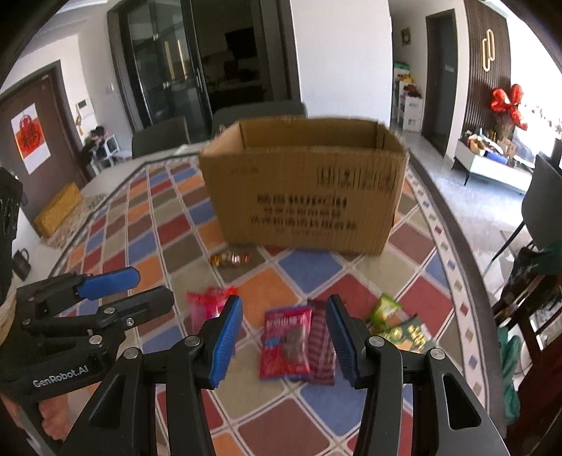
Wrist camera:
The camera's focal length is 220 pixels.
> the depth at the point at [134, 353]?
That's 2.4 in.
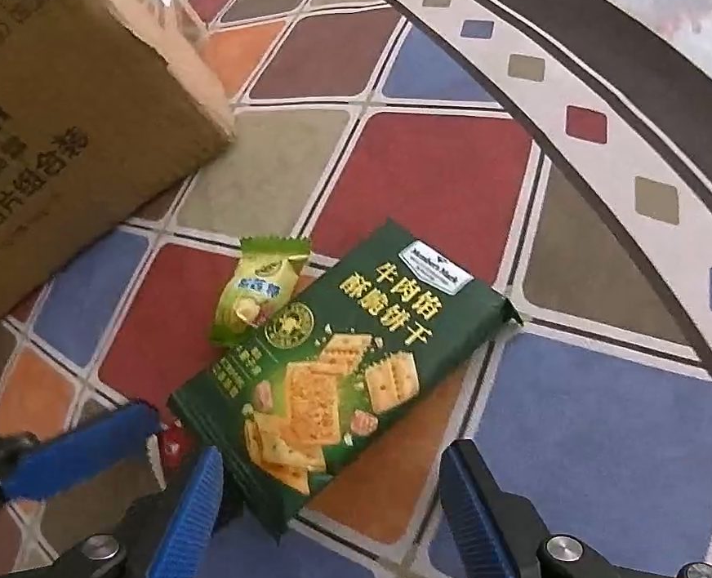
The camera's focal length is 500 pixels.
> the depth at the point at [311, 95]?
That's 8.5 in.
